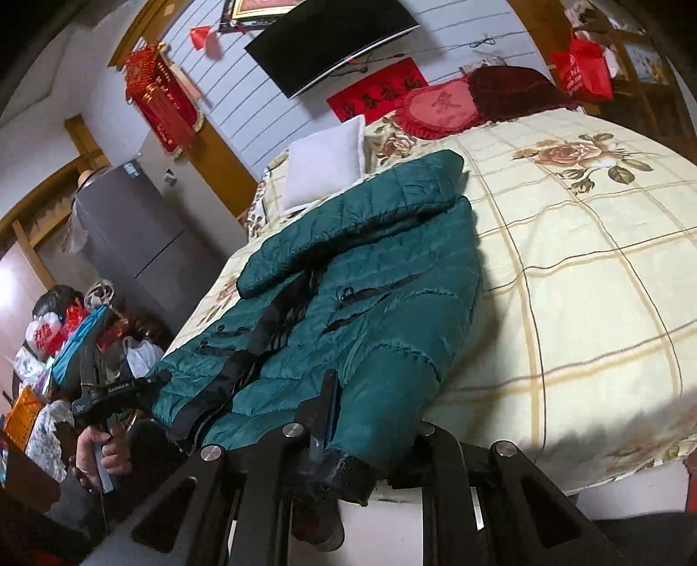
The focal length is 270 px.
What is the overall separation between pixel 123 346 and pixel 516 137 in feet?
6.047

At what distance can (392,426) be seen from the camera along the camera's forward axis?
76mm

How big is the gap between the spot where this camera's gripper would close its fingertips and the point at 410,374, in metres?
0.042

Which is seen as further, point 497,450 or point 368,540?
point 368,540

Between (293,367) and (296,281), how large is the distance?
15.9 centimetres

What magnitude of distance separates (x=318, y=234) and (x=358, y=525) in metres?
0.332

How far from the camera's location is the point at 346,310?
0.839 ft

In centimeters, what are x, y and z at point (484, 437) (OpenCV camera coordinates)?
(7.8, 7.5, 13.1)

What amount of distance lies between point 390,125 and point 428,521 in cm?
134.7

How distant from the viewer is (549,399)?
12.0 centimetres

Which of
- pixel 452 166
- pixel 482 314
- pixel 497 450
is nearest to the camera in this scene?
pixel 497 450

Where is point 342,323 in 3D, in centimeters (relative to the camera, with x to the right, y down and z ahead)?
(-0.8, 1.3, 24.1)

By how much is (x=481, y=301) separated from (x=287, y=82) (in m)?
1.352

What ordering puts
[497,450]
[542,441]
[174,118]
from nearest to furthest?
[497,450] → [542,441] → [174,118]

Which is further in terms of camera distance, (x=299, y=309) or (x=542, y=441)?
(x=299, y=309)

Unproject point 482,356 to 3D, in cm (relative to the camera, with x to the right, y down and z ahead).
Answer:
(9.1, 3.3, 17.1)

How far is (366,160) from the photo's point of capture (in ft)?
3.189

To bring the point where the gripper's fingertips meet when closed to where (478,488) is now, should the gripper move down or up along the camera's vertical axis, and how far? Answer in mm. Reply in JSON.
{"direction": "down", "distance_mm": 19}

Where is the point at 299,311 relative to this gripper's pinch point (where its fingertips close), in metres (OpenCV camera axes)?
(-0.061, -0.034, 0.179)

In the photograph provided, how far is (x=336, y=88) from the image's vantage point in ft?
3.281

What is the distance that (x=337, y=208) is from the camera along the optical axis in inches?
13.91

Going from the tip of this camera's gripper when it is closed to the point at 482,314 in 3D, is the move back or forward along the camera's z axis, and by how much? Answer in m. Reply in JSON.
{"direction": "forward", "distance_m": 0.067}

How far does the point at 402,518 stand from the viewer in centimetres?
11.6

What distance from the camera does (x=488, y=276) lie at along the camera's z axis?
0.220m

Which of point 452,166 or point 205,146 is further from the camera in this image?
point 205,146

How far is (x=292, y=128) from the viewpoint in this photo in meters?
1.195

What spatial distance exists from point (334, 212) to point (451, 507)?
0.359m
